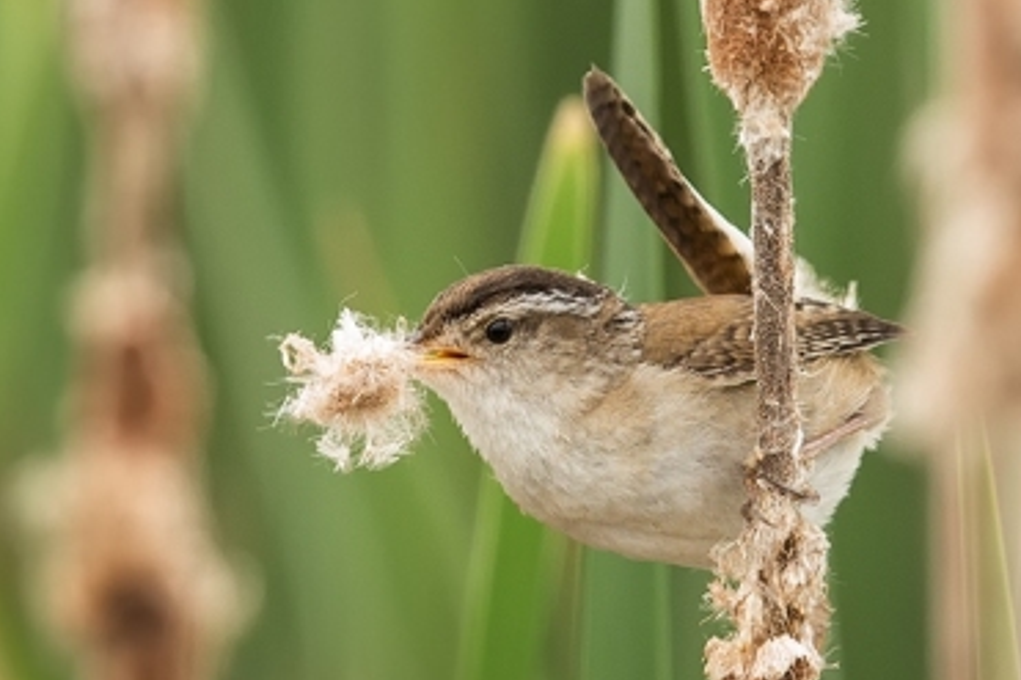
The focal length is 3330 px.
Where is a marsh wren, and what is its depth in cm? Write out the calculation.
Pixel: (645, 375)
Edge pixels: (419, 331), (882, 430)
Apparent size = sqrt((882 - 419)^2 + (430 - 331)^2) = 473 px
Physical size ≈ 8.8 cm
Depth = focal length * physical size / apparent size = 3330 * 8.8 / 473 = 62.0 cm
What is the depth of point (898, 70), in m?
0.60
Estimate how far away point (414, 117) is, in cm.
68.5
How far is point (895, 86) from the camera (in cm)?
60.0
